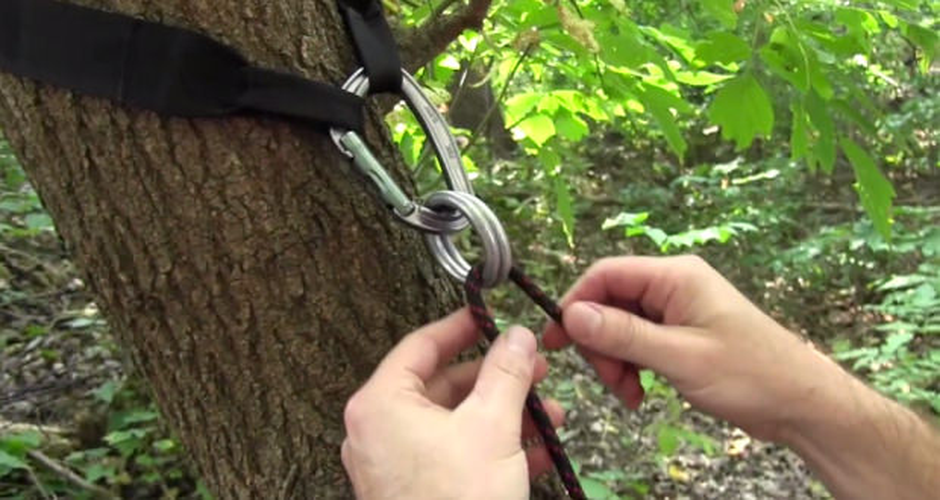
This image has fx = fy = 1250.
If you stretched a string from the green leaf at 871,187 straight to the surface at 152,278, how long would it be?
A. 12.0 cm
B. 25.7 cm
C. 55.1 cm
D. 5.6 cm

C

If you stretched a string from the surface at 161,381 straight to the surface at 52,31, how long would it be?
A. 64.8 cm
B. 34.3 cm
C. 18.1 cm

C

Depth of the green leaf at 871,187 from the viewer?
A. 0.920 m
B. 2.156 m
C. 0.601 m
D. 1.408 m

A

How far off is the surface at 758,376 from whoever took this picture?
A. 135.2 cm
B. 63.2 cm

B

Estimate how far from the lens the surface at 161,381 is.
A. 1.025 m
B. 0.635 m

B

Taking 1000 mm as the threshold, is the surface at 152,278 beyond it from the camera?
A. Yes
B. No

B

